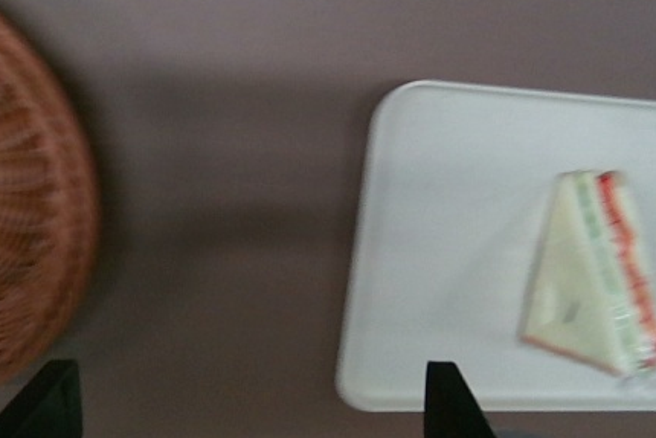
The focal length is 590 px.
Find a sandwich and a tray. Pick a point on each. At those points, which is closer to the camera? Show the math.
Sandwich: at (595, 270), depth ≈ 40.7 cm
Tray: at (450, 249), depth ≈ 45.2 cm
Compare the depths: 40.7 < 45.2
Closer: sandwich
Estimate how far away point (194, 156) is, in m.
0.407
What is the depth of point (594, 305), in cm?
40.2
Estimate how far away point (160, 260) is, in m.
0.425
